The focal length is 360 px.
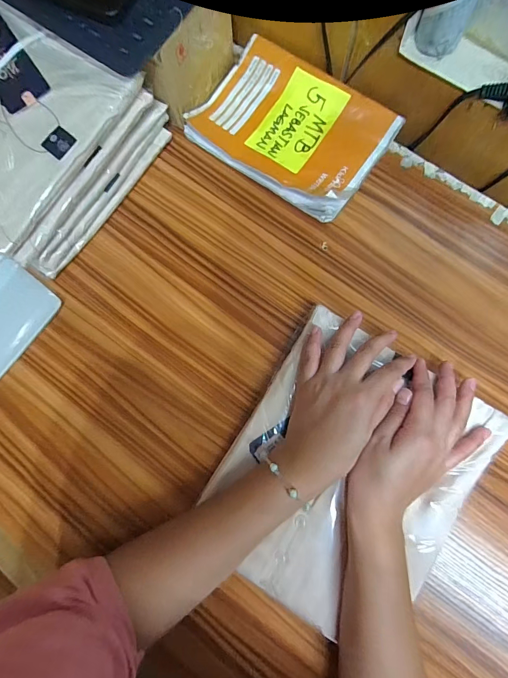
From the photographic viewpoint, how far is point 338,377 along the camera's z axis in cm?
31.3

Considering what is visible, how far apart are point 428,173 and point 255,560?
0.435 m

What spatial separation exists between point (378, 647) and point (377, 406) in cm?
18.0

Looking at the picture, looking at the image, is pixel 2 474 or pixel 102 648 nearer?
pixel 102 648

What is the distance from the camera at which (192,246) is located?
405 mm

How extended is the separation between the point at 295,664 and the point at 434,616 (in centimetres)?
13.2

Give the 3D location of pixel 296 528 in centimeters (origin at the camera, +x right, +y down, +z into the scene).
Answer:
(3.8, 16.9, 32.6)

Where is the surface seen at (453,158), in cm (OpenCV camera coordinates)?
(22.1, -20.0, 40.2)

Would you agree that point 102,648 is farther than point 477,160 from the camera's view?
No

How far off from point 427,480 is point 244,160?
1.215 ft

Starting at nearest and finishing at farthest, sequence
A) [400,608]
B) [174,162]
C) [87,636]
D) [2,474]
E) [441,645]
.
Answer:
[87,636] < [400,608] < [441,645] < [2,474] < [174,162]

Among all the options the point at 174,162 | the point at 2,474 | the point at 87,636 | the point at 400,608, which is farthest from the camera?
the point at 174,162

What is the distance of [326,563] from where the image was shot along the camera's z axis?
0.323 meters

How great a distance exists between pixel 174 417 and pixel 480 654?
0.350 metres

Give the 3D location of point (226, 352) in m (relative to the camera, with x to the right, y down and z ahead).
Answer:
(-0.029, 0.014, 0.384)

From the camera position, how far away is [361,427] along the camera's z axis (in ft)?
0.984

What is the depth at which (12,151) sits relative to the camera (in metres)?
0.335

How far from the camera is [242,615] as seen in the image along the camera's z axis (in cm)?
34.1

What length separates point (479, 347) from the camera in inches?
14.50

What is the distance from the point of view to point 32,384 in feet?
1.268

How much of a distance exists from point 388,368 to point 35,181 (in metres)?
0.358

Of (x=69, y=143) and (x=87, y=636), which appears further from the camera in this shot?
(x=69, y=143)

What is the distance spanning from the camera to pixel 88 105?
1.102 ft
